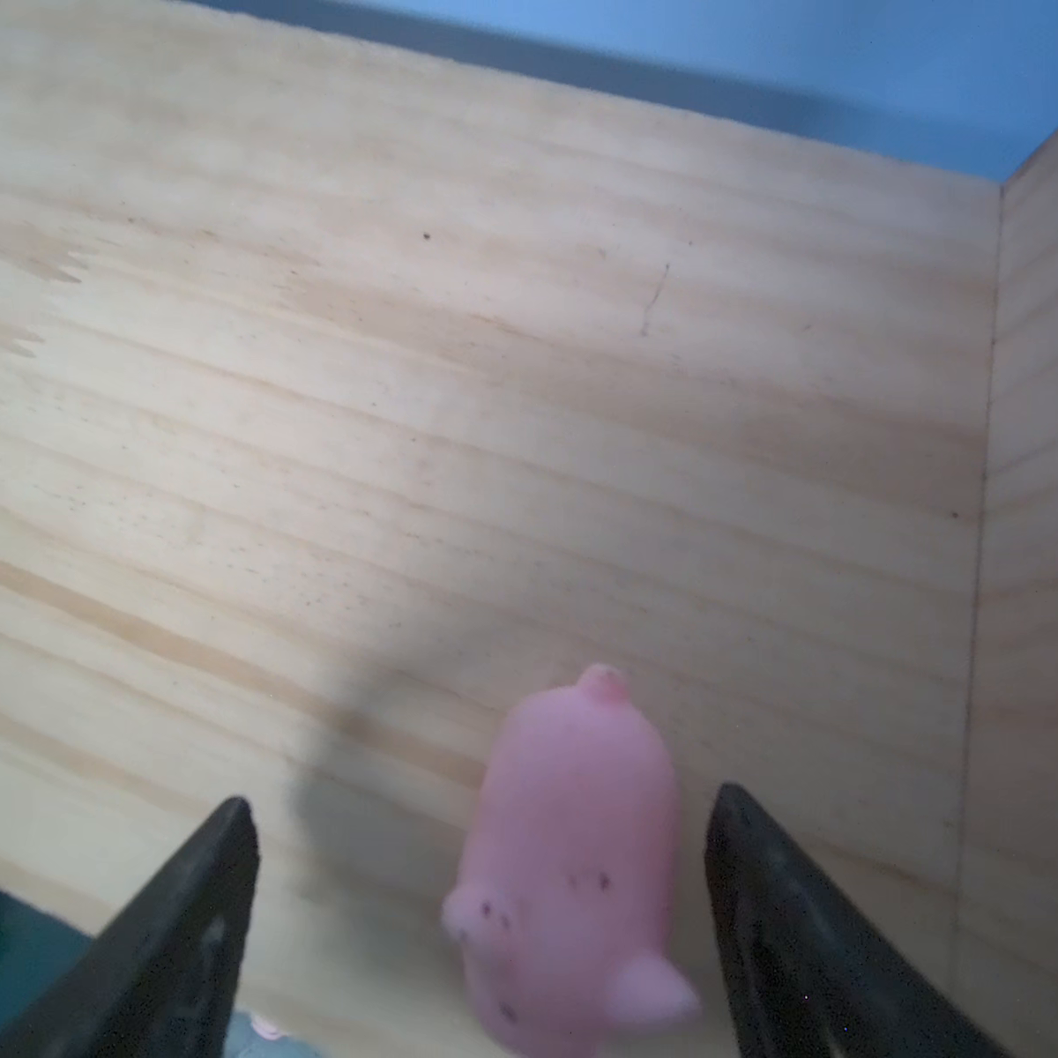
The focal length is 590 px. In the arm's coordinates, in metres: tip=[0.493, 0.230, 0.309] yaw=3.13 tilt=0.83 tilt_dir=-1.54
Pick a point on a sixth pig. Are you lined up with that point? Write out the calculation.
Sixth pig: pixel (569, 871)
Going straight down, the gripper lands at: (462, 824)
Offset right in the picture ≈ 0.015 m
Offset up in the picture ≈ -0.003 m
Picture right, in the arm's axes = (cos(yaw), sin(yaw)) = (cos(3.13), sin(3.13)) = (-1.000, 0.012)
Picture up, in the arm's axes = (-sin(yaw), cos(yaw)) = (-0.012, -1.000)
Move = offset right × picture right + offset up × picture up = 0.015 × (-1.000, 0.012) + (-0.003) × (-0.012, -1.000) = (-0.015, 0.003) m
New position = tip + move = (0.493, 0.230) + (-0.015, 0.003) = (0.478, 0.233) m
Length of the move = √((-0.015)² + 0.003²) = 0.015 m
Lined up (within 0.02 m)? 0.015 < 0.02, so yes
